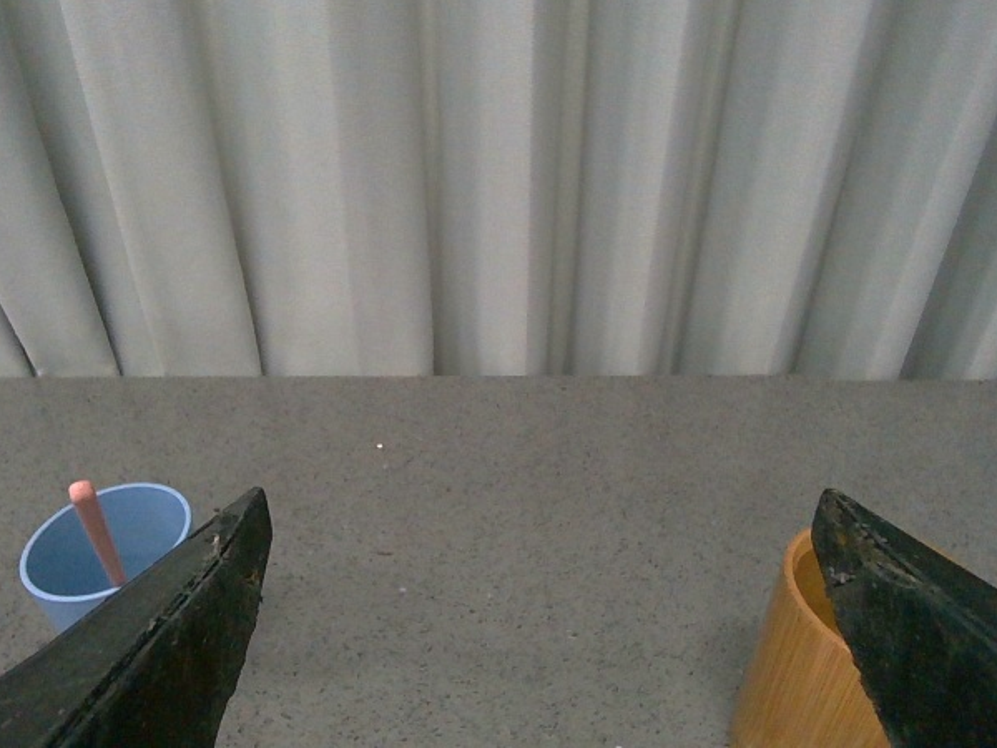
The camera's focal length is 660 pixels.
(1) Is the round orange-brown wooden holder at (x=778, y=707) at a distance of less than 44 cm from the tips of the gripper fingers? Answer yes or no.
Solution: yes
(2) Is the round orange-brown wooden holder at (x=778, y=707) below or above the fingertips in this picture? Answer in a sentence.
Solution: In the picture, the round orange-brown wooden holder at (x=778, y=707) is below the fingertips.
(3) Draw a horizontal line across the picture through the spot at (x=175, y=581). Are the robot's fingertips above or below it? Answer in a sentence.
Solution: In the picture, the robot's fingertips are above the spot at (x=175, y=581).
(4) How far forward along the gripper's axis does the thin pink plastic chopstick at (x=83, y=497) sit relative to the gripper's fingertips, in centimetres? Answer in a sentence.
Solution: Along the gripper's pointing direction, the thin pink plastic chopstick at (x=83, y=497) lies ahead of the fingertips by 9.2 cm.
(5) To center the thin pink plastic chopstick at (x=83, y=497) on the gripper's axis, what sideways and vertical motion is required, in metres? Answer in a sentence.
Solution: In the end effector's frame, pointing the fingers straight at the thin pink plastic chopstick at (x=83, y=497) calls for a shift of 0.140 m to the left and 0.083 m down.
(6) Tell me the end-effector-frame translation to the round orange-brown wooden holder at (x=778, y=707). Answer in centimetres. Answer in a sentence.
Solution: Using the gripper's own axes, the move from the fingertips to the round orange-brown wooden holder at (x=778, y=707) is 12.8 cm to the right, 21.3 cm down and 10.0 cm forward.
